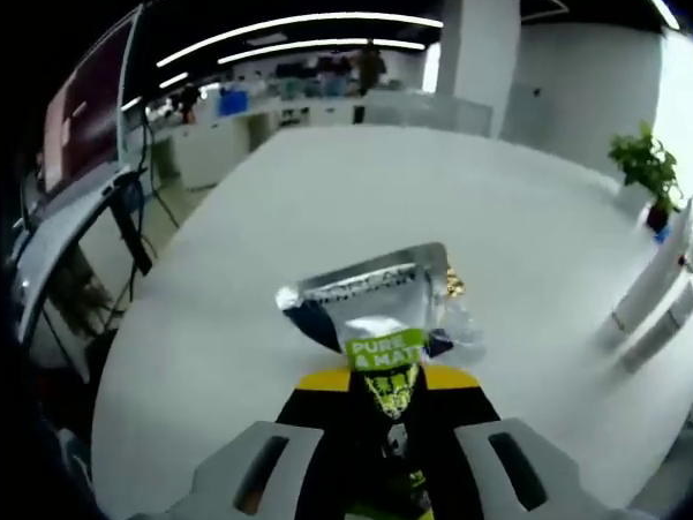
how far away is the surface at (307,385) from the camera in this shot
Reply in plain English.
The picture puts the surface at (307,385) at a depth of 92 millimeters.
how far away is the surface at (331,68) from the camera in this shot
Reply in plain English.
The picture puts the surface at (331,68) at a depth of 3569 millimeters.
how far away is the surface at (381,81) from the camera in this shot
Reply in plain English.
The picture puts the surface at (381,81) at a depth of 3092 millimeters.
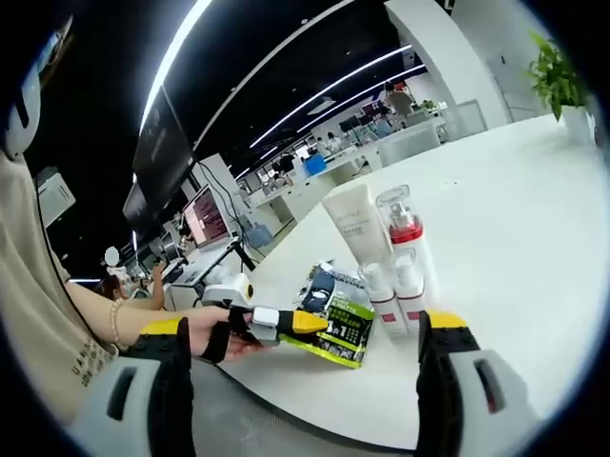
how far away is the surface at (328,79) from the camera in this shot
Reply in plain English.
The picture puts the surface at (328,79) at a depth of 3525 millimeters.
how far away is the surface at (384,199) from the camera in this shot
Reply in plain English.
The picture puts the surface at (384,199) at a depth of 192 millimeters.
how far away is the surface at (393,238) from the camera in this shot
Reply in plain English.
The picture puts the surface at (393,238) at a depth of 194 millimeters.
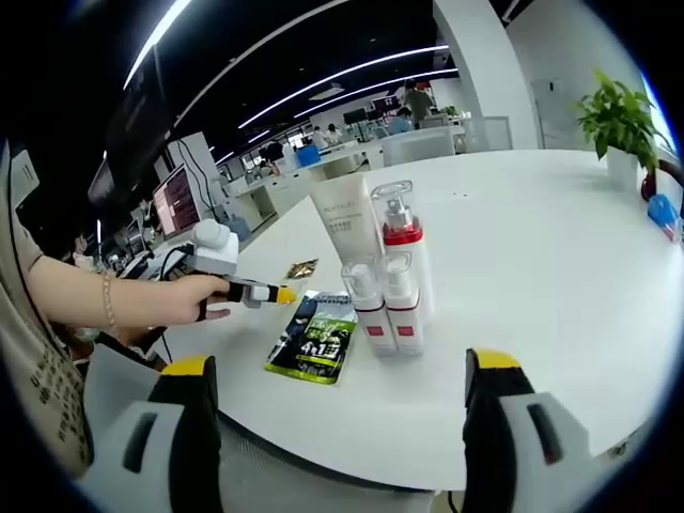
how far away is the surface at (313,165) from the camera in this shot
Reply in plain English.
The picture puts the surface at (313,165) at a depth of 2621 millimeters.
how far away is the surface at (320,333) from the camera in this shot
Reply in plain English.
The picture puts the surface at (320,333) at a depth of 290 millimeters.
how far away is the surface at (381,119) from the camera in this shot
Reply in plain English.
The picture puts the surface at (381,119) at a depth of 4190 millimeters.
